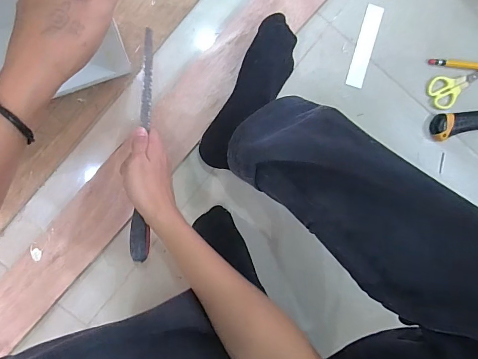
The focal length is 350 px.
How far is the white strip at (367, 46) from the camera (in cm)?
55.1
